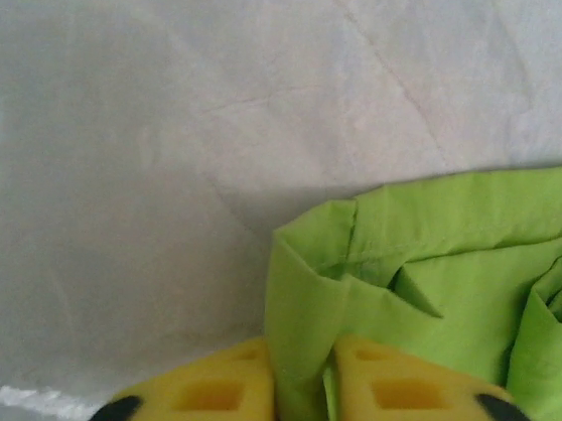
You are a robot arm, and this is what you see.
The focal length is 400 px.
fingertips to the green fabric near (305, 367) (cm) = 2
